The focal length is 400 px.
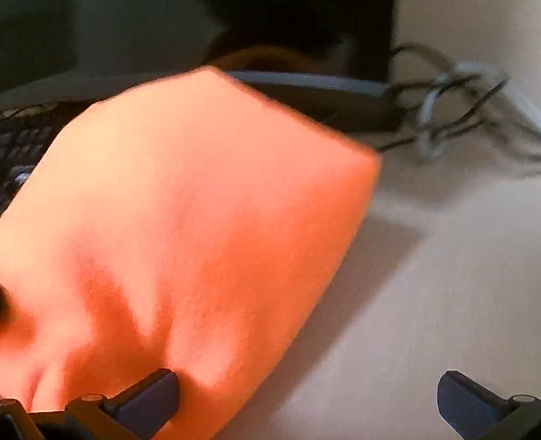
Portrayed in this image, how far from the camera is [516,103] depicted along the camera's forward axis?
1.048ft

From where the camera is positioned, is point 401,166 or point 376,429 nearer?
point 376,429

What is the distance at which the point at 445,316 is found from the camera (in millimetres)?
209

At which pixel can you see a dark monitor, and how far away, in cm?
[116, 0], 19.1 cm

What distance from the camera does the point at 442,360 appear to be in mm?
187

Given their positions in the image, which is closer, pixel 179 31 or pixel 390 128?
pixel 179 31

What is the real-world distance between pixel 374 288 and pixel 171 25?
194 millimetres

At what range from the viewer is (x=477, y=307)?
0.689 ft

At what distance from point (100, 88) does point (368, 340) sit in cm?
22.2

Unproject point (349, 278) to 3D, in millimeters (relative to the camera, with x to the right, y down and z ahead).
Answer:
(50, 37, 247)

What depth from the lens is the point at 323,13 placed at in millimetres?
169

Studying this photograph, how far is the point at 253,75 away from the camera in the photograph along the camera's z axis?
0.199 m

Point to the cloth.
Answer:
(175,251)

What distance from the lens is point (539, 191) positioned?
0.288 m

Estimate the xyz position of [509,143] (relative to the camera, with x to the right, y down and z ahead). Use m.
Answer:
(0.228, -0.083, 0.333)

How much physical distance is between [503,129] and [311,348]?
0.286 metres

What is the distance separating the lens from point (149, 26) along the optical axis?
0.196 meters

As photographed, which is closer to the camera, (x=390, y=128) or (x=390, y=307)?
(x=390, y=307)

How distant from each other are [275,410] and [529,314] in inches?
6.27
